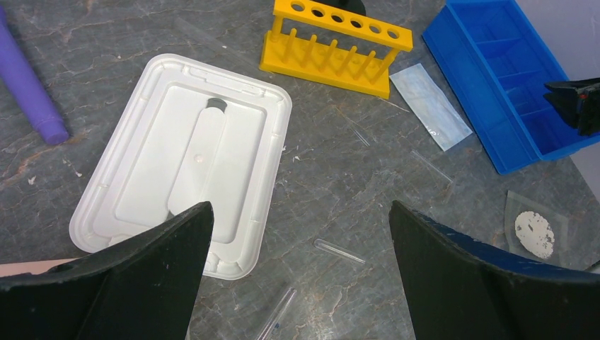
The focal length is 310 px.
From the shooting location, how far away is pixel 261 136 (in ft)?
1.49

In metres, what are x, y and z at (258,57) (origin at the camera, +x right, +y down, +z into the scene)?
(-0.078, -0.191, 0.515)

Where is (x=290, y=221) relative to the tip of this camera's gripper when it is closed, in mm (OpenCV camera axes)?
(-18, 52, 280)

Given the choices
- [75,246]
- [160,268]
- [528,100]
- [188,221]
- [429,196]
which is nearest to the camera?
[160,268]

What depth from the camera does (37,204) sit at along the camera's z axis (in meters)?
0.35

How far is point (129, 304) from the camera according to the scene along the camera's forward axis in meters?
0.08

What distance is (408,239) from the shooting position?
0.12 meters

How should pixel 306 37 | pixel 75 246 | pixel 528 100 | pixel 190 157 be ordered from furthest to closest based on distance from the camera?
1. pixel 528 100
2. pixel 306 37
3. pixel 190 157
4. pixel 75 246

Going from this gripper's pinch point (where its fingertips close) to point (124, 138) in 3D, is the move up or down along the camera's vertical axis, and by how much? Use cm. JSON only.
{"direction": "up", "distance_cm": 6.2}

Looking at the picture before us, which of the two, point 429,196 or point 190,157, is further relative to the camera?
point 429,196

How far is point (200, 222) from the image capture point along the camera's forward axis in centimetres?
12.9

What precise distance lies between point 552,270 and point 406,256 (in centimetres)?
5.9

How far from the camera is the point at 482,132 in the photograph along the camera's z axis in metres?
0.58

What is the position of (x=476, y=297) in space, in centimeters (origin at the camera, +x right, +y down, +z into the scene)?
(4.2, 3.1, 7.4)

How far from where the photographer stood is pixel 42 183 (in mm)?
364

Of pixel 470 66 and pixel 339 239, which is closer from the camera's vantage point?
pixel 339 239

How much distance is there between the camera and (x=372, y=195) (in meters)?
0.48

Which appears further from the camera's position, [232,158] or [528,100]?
[528,100]

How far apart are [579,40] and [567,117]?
0.833ft

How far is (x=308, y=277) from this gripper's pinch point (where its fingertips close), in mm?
288

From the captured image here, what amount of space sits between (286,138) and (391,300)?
281 millimetres

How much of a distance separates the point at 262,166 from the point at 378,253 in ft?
0.69

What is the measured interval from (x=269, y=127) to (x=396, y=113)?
0.24 metres

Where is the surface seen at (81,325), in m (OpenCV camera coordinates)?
(-0.045, 0.031, 0.061)

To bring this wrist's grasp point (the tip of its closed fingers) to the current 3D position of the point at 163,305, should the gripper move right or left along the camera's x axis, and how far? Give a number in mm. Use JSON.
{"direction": "left", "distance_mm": 43}

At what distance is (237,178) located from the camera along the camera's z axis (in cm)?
42.8

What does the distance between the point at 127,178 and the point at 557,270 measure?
0.43m
